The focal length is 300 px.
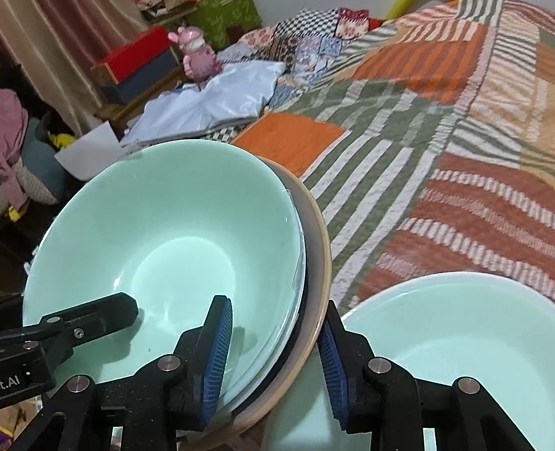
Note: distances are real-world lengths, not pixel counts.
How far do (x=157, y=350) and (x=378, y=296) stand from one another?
12.5 centimetres

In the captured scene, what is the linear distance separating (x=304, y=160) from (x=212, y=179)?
15.6cm

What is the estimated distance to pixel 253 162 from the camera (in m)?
0.136

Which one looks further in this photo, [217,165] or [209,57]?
[209,57]

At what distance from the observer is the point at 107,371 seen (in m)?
0.129

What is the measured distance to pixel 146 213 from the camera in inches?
6.73

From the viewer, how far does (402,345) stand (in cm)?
14.5

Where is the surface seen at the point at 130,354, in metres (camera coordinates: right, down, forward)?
(-0.079, 0.070, 0.140)

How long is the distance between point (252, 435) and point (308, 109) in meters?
0.342

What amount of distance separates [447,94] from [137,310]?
40.3 cm

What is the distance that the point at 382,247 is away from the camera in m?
0.202

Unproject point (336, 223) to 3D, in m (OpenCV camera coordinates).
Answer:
(0.046, -0.002, 0.235)

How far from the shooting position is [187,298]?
15.6cm

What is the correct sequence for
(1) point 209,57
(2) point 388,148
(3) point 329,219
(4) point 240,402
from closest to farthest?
(4) point 240,402
(3) point 329,219
(2) point 388,148
(1) point 209,57

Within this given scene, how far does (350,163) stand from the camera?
10.80 inches

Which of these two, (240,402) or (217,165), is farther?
(217,165)

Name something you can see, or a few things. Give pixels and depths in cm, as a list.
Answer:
- bed (499, 128): 27.0 cm

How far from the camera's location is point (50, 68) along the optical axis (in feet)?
3.369
